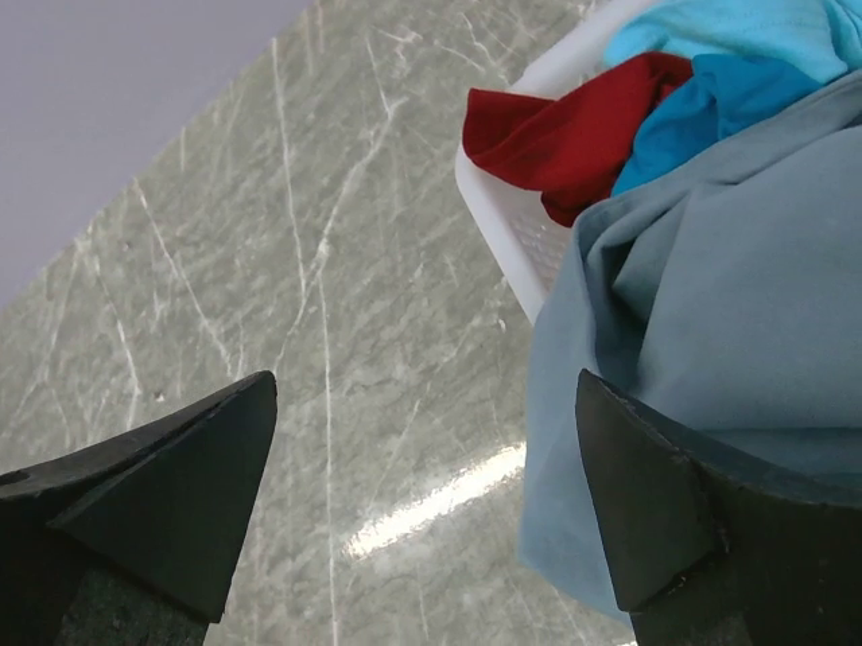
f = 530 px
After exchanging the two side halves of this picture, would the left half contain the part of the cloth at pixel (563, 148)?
yes
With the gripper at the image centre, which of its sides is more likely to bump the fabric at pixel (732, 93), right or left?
right
